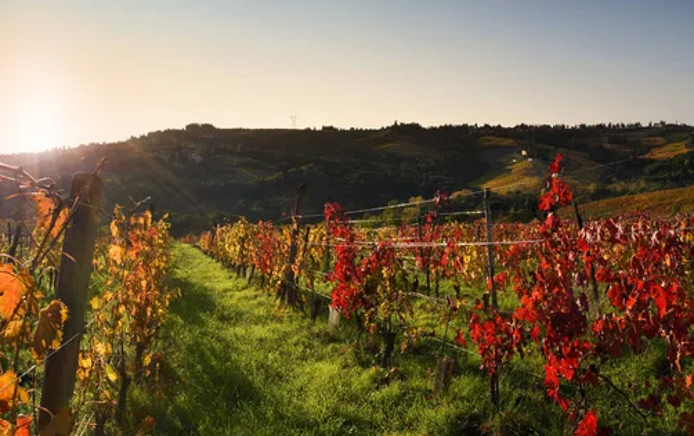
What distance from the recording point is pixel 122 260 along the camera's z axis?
638 cm

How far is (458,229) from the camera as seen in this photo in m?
12.9

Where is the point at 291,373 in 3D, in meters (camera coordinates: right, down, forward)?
(-0.72, 2.00, 6.74)

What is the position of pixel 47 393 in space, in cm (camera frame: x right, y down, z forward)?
(-158, 93, 279)

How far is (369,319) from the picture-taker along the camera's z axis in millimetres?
7713

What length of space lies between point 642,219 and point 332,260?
38.2 ft

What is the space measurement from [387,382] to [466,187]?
216 feet

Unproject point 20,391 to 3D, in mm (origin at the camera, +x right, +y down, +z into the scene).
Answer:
(-1305, 691, 2111)

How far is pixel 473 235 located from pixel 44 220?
1406cm

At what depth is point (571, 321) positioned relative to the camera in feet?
12.9

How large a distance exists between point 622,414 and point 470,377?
161 cm

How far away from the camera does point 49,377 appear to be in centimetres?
280

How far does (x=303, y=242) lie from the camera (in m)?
11.8

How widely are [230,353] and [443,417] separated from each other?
12.0 feet

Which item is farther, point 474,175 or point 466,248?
point 474,175

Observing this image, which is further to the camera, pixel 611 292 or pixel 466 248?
pixel 466 248

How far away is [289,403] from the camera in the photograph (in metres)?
5.82

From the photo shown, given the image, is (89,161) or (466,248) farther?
(89,161)

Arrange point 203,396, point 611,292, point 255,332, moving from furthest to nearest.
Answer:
point 255,332, point 203,396, point 611,292

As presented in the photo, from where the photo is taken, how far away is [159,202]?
242 ft

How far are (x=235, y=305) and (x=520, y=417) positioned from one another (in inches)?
308

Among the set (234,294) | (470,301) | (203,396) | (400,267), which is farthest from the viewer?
(234,294)

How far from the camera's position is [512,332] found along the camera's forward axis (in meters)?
4.83
